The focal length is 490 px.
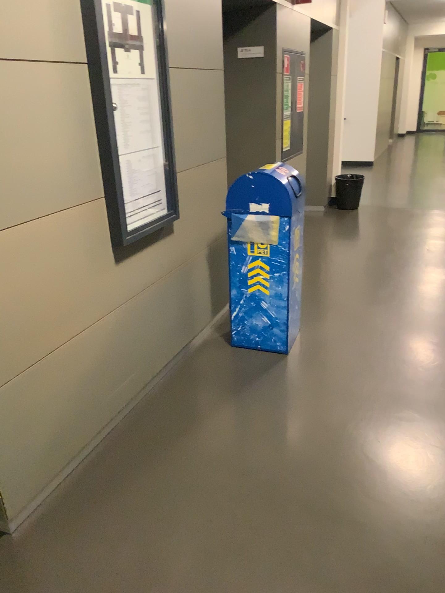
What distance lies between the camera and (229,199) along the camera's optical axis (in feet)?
8.96

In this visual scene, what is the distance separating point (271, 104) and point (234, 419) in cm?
276

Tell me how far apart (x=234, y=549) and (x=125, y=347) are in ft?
3.45

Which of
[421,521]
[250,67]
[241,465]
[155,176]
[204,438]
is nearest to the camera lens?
[421,521]

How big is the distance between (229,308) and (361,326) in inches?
35.5

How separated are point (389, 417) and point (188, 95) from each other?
77.3 inches

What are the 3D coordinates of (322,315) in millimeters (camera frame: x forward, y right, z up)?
(3453, 705, -176)

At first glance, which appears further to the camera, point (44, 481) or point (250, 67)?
point (250, 67)

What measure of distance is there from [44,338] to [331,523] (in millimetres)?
1256

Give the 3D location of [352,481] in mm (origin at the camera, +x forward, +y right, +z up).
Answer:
(1975, 524, -769)

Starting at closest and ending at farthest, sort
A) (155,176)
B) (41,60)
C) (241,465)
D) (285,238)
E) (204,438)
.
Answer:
1. (41,60)
2. (241,465)
3. (204,438)
4. (155,176)
5. (285,238)

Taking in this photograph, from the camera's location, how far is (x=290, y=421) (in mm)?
2361

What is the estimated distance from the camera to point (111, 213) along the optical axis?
2.11 metres

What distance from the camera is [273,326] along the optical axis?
2949mm

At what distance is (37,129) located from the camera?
168cm

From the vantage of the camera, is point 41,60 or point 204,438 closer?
point 41,60

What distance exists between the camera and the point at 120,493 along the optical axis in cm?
195

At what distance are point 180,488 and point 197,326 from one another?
52.4 inches

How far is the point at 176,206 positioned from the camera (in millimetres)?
2658

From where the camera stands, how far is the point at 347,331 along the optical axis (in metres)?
3.21

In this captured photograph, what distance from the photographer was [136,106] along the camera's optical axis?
2.21 meters

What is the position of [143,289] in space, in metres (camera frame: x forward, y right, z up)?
(2.49, -0.39, 0.00)
